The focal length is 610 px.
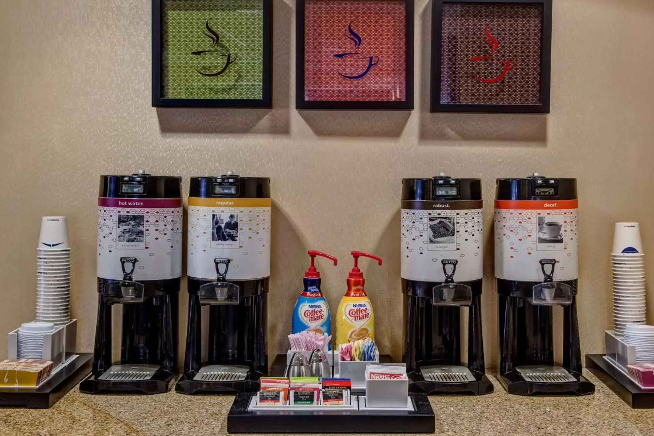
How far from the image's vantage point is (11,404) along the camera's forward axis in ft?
4.67

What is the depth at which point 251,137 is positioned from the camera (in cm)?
175

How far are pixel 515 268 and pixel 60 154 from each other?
4.25 ft

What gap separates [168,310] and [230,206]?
335mm

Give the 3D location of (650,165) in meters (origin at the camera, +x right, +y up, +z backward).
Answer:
(0.93, 0.15, -1.70)

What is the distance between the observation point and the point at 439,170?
5.66 ft

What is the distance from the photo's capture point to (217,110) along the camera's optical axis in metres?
1.75

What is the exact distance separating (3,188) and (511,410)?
1496 millimetres

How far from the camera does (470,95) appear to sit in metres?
1.69

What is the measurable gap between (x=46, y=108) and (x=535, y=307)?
1.47 meters

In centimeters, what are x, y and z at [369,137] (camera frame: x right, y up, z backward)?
(12, 23, -173)

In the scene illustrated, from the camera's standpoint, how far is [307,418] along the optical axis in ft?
4.14

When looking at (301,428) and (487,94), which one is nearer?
(301,428)

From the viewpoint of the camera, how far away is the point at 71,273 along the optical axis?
178cm

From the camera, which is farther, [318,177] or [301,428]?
[318,177]

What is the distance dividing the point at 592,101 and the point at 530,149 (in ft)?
0.72

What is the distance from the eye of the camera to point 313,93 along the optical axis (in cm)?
172

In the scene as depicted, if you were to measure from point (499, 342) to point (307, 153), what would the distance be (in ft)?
2.44

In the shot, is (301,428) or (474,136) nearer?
(301,428)

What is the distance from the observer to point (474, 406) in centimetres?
139

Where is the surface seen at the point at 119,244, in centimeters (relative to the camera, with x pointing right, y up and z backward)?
(-51, -7, -154)
